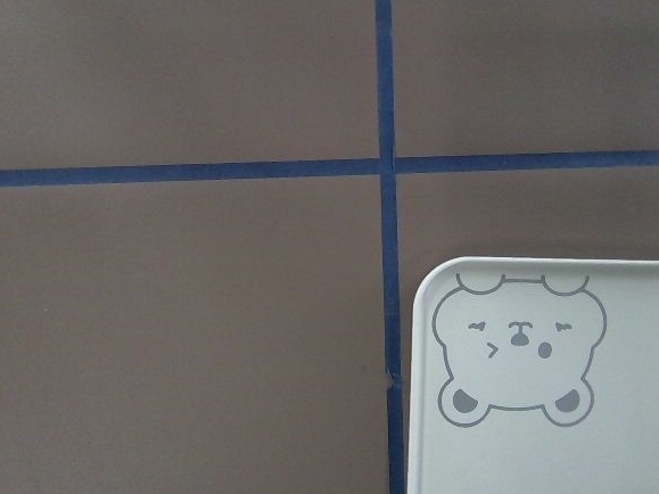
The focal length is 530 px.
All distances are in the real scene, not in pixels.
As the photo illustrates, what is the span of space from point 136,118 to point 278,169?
9.1cm

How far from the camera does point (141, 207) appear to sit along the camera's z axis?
32.5 centimetres

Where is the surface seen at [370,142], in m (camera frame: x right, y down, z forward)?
(0.025, -0.065, 0.331)

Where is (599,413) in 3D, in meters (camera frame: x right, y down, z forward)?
(0.176, 0.109, 0.343)

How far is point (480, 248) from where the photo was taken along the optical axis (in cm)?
33.7

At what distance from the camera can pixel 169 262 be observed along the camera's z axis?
327 mm

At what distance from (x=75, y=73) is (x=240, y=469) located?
265mm

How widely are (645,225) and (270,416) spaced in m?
0.270

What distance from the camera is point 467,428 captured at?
339 mm

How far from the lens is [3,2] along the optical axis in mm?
317

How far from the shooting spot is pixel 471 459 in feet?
1.113

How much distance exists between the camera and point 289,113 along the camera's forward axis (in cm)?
32.8

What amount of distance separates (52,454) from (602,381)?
0.354 m

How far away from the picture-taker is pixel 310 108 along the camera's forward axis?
329 mm

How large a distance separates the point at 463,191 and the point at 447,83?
68 mm

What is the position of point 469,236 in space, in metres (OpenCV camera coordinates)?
(0.089, -0.007, 0.337)

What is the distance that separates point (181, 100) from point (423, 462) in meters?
0.273

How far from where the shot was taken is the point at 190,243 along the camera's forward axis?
1.075 feet
